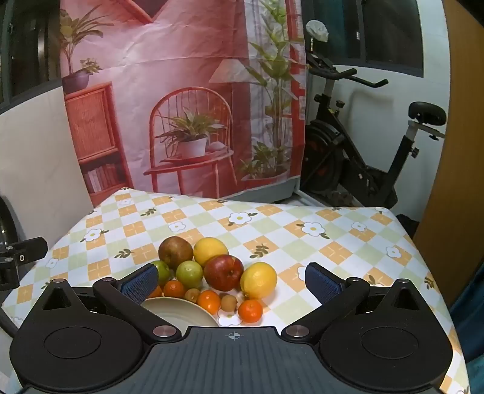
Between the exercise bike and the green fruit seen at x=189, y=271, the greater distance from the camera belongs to the exercise bike.
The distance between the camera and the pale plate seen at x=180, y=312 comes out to 13 in.
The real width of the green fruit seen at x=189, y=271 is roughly 2 in.
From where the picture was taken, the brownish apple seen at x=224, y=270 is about 14 in away.
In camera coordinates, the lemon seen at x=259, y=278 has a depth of 13 in.
